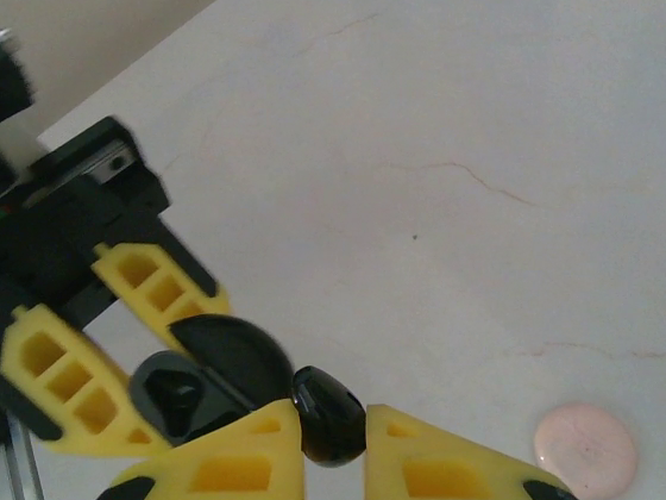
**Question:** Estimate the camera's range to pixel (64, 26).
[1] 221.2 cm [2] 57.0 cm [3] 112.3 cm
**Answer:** 2

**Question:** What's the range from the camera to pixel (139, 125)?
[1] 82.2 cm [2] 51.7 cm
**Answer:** 2

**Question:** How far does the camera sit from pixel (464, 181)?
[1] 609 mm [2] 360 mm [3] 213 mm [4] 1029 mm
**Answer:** 2

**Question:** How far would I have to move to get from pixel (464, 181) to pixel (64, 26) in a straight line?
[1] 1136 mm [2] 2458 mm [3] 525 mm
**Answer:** 3

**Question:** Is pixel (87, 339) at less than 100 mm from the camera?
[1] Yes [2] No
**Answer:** 2

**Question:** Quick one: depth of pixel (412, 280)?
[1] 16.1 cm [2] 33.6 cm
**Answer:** 2

